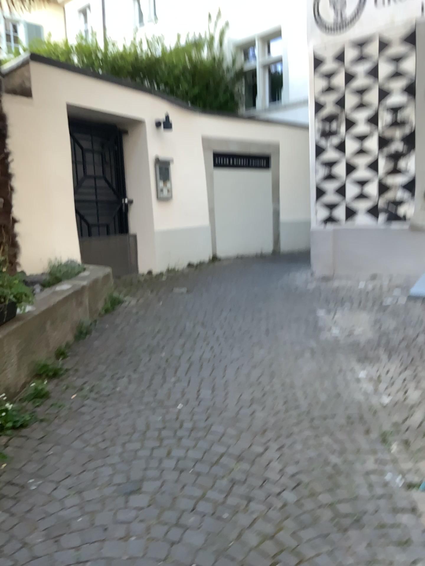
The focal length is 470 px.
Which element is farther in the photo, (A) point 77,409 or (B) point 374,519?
(A) point 77,409

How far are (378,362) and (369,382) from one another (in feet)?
1.16

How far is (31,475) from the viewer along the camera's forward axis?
2.10m

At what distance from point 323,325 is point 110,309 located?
214 centimetres

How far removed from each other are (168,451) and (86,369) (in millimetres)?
1258

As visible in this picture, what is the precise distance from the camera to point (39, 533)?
69.4 inches

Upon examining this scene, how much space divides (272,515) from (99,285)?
3.25 meters

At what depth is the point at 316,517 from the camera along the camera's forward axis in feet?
6.07

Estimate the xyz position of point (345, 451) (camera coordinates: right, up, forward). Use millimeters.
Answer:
(651, -849, 2312)

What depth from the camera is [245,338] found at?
400 cm

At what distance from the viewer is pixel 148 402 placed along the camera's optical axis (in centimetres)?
282

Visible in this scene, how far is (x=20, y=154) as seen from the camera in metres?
4.46

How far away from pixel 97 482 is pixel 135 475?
162 mm

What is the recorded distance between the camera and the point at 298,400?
2.86m

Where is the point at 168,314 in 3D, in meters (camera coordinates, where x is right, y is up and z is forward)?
(-0.43, -0.37, 4.74)

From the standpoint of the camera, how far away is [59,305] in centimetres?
358

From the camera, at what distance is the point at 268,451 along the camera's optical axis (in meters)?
2.31

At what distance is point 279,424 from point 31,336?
166 cm

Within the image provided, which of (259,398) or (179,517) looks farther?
(259,398)

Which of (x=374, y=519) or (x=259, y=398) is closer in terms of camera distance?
(x=374, y=519)

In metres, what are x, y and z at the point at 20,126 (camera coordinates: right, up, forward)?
(-1.78, 1.40, 4.42)
